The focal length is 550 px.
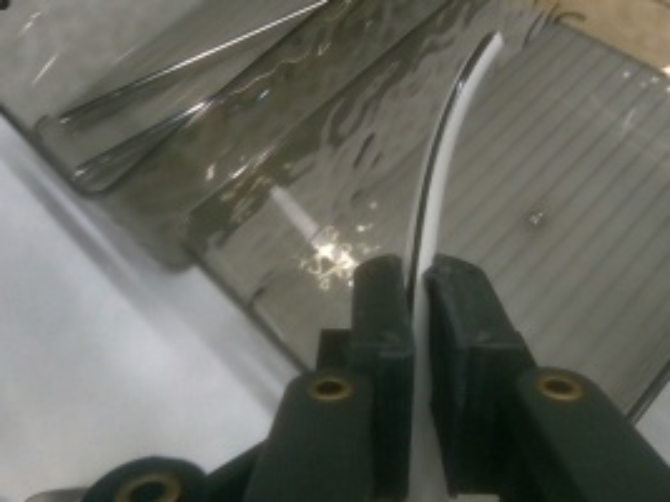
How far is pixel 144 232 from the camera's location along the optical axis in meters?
0.244

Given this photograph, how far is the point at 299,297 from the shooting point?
0.262 m

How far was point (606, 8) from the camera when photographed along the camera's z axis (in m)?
0.294

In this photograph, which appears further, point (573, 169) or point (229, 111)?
point (573, 169)

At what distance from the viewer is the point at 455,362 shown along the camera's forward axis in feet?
0.247

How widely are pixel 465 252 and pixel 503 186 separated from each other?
0.136 ft

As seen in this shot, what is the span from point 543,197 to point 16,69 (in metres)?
0.294

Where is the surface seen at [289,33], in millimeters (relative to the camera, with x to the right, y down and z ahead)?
(-19, -93, 236)

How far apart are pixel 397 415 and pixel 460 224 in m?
0.201

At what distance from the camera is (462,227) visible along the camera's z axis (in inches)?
10.39

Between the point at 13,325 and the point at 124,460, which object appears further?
the point at 13,325

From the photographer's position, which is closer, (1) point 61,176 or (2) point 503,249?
(2) point 503,249

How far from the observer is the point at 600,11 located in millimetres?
297

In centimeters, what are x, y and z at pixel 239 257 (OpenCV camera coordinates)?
(-4.0, 0.3, 23.5)

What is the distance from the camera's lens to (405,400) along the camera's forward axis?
74 millimetres

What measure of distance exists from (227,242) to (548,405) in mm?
173

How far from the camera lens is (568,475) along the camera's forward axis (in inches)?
2.06

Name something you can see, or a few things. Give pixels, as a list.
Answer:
- thin white utensil (442, 159)
